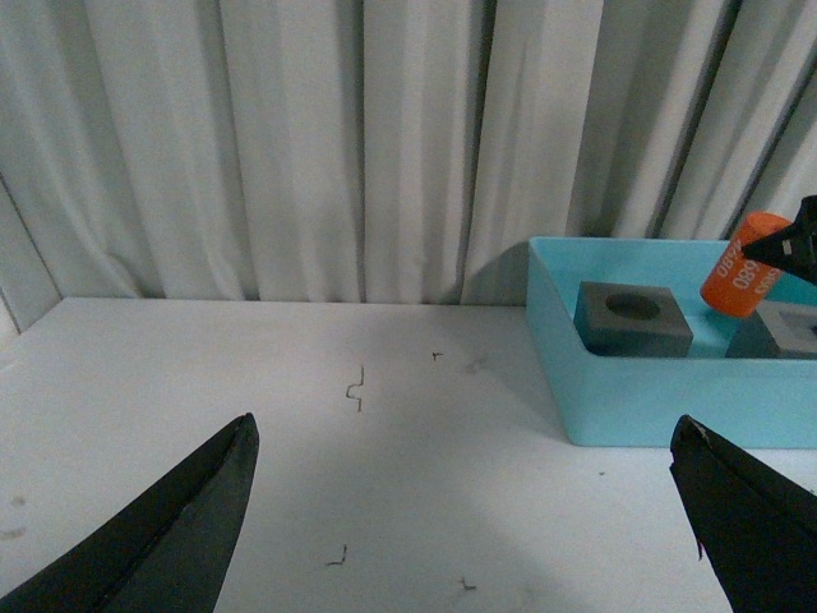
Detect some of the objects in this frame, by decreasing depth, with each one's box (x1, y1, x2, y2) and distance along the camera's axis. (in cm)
1. dark gray block: [574, 281, 693, 358]; 47.4 cm
2. dark gray block: [726, 300, 817, 359]; 46.3 cm

